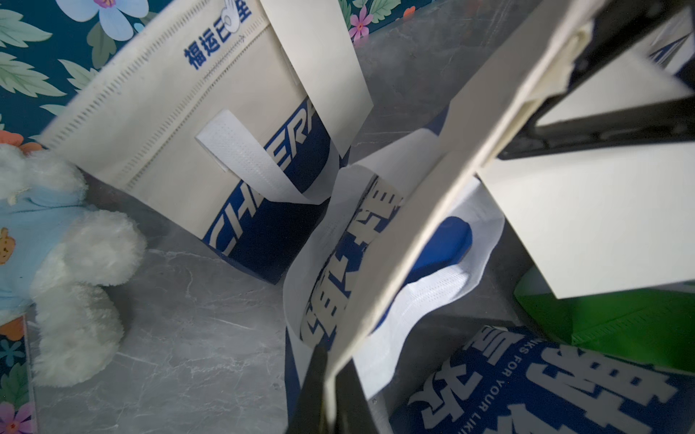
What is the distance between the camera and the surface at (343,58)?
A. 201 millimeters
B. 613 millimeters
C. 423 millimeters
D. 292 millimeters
A. 201 millimeters
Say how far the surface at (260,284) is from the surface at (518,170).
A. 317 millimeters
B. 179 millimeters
A. 317 millimeters
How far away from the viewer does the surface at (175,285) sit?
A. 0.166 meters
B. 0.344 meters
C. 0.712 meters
B. 0.344 meters
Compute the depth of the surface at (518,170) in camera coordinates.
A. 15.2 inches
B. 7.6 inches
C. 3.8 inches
C. 3.8 inches
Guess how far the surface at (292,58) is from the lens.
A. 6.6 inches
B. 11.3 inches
A. 6.6 inches
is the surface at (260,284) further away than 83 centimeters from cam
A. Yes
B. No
B. No
